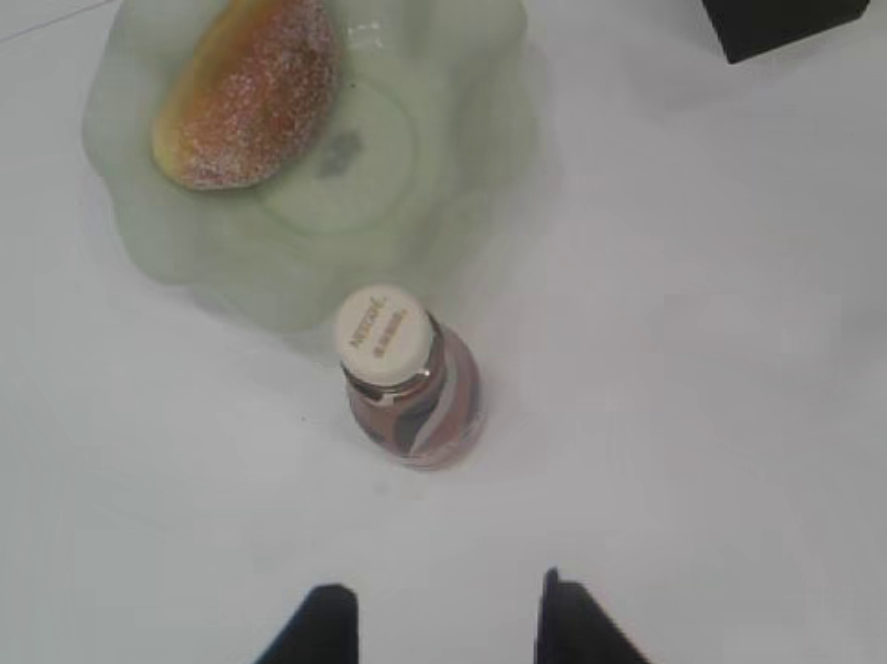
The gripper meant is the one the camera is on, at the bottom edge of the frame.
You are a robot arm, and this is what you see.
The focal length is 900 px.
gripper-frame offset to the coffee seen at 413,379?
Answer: 0.9 cm to the left, 2.7 cm down, 18.9 cm forward.
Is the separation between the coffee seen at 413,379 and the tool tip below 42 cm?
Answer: Yes.
